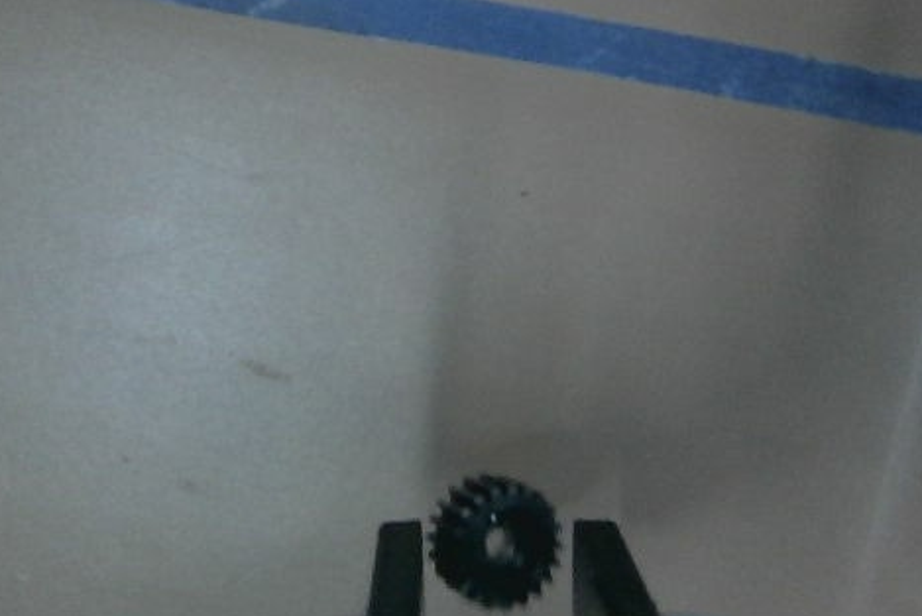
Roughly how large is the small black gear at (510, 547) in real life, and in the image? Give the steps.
Actual size ≈ 2.3 cm
Endpoints: (439, 512), (552, 569)
Size in pixels = √((552 - 439)² + (569 - 512)²) = 127 px
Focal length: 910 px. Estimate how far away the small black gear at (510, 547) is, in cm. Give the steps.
Distance from the camera = focal length × actual size / size in pixels = 910 × 2.3 / 127 = 16.5 cm
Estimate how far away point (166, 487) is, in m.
0.19
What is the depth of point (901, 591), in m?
0.18
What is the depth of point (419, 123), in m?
0.17
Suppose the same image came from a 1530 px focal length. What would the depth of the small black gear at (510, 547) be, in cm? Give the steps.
Distance from the camera = focal length × actual size / size in pixels = 1530 × 2.3 / 127 = 27.7 cm
